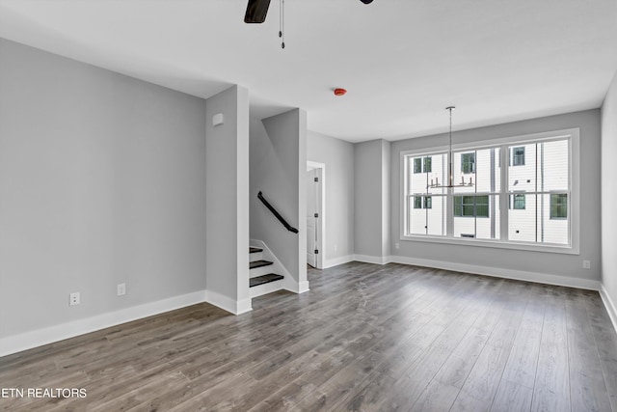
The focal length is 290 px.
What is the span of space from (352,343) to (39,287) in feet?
9.58

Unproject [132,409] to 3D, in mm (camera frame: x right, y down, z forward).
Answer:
(-1103, 1275, 1825)

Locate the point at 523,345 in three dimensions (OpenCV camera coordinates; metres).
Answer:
(1.98, 1.29, 2.68)

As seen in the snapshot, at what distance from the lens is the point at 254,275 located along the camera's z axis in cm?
449

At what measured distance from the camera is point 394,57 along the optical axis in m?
2.87

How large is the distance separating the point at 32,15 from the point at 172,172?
1.78 metres

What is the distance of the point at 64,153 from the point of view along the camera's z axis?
2.82 meters

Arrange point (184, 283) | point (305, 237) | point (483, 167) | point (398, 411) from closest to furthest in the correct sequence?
point (398, 411)
point (184, 283)
point (305, 237)
point (483, 167)

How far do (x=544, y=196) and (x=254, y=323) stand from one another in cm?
506

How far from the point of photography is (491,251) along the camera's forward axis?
209 inches

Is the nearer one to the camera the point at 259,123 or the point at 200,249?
the point at 200,249

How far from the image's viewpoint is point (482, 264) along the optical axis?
5.40 metres

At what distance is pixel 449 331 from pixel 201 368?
2.39 metres

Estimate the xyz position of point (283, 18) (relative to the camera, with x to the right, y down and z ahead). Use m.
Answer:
(-0.19, -1.46, 2.27)

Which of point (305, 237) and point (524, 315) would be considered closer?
point (524, 315)

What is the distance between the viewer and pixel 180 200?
3.69 metres

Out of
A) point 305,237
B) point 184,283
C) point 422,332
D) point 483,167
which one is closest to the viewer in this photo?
point 422,332

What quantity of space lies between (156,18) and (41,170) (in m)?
1.75

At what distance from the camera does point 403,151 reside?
6414 millimetres

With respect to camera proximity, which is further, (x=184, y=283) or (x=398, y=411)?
(x=184, y=283)

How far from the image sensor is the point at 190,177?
12.4 feet

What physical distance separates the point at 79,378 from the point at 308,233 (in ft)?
14.2

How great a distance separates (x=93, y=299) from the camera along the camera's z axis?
2969 millimetres
